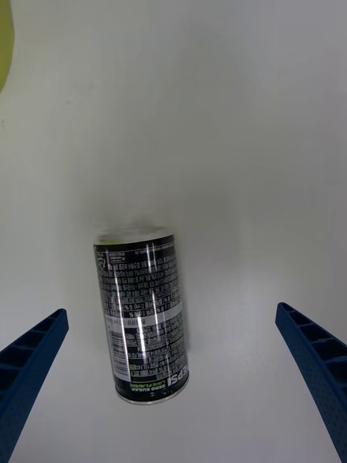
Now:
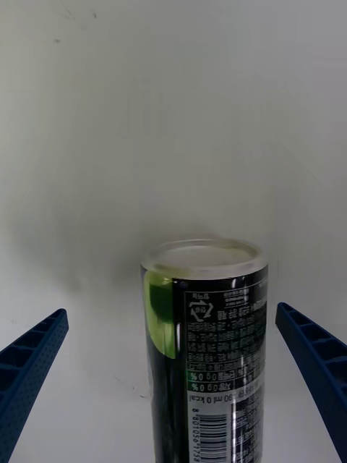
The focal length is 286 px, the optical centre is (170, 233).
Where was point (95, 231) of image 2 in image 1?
[95, 227]
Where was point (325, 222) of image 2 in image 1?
[253, 213]
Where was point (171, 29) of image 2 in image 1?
[140, 91]
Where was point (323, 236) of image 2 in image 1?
[252, 223]
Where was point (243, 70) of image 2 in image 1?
[188, 114]
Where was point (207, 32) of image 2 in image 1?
[163, 92]
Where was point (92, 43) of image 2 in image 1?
[90, 103]
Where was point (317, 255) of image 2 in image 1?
[250, 237]
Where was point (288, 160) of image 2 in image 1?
[223, 172]
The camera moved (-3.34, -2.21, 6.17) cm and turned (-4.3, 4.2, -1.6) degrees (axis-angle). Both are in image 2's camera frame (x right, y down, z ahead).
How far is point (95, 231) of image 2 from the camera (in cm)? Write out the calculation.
Same point in image 1: (95, 227)
Lens distortion: small
Corrected for the turn = (95, 227) rotated by (4.3, -4.2, 1.6) degrees = (72, 203)
Parallax in y = 203 - 231 = -28 px
Pixels from centre = 203 - 233 = -30 px
Depth = (focal length · move down - pixels from centre · move ahead) / parallax = (286 · (-2.21) - (-30) · 6.17) / (-28) = (-632.06 - (-185.1)) / (-28) = -446.96 / (-28) = 16.0 cm
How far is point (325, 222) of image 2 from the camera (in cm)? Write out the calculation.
Same point in image 1: (253, 213)
Lens distortion: small
Corrected for the turn = (253, 213) rotated by (4.3, -4.2, 1.6) degrees = (232, 194)
Parallax in x = 232 - 325 = -93 px
Pixels from centre = 232 - 170 = 62 px
Depth = (focal length · move right - pixels from centre · move ahead) / parallax = (286 · (-3.34) - 62 · 6.17) / (-93) = (-955.24 - 382.54) / (-93) = -1337.78 / (-93) = 14.4 cm
